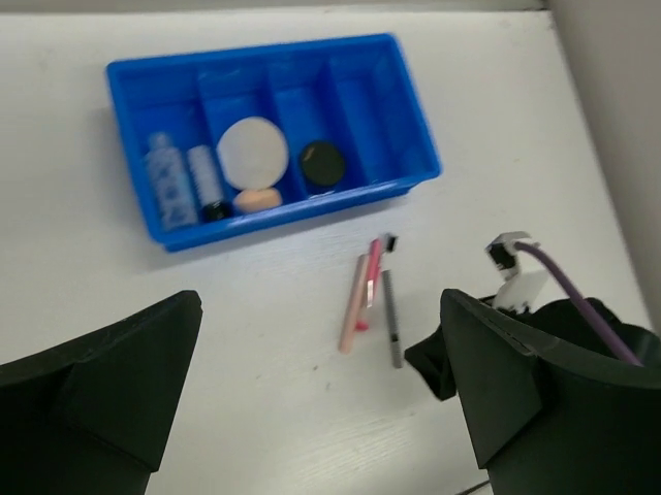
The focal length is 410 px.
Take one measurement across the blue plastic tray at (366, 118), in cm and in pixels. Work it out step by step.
True span ≈ 34.5 cm
Opposite edges: (128, 160), (413, 89)
Span in pixels = √((413 - 128)² + (160 - 89)²) = 294 px
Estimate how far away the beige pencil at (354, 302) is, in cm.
53.3
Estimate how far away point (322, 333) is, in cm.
51.0
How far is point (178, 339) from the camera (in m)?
0.130
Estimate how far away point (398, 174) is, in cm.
57.2
